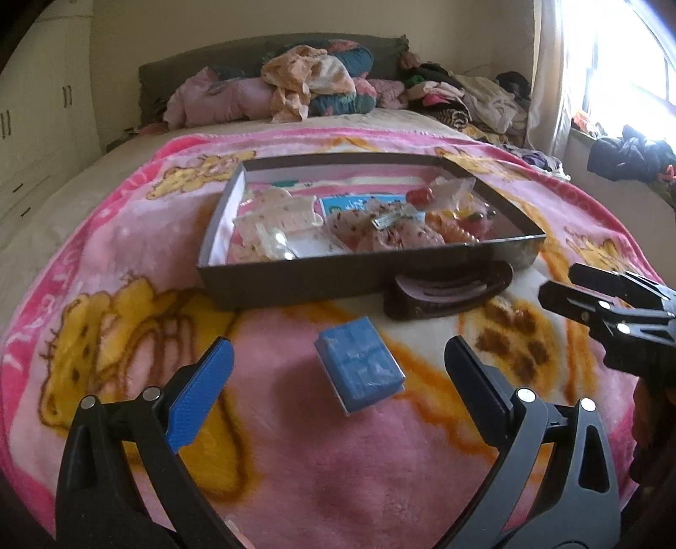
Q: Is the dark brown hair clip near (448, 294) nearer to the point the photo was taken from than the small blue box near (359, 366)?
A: No
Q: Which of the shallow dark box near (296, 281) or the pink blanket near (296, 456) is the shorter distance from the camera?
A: The pink blanket
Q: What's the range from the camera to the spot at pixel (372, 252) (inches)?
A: 6.2 inches
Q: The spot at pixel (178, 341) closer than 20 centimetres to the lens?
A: Yes
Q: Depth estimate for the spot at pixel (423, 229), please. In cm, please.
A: 20.6 centimetres
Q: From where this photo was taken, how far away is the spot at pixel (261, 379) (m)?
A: 0.130 metres
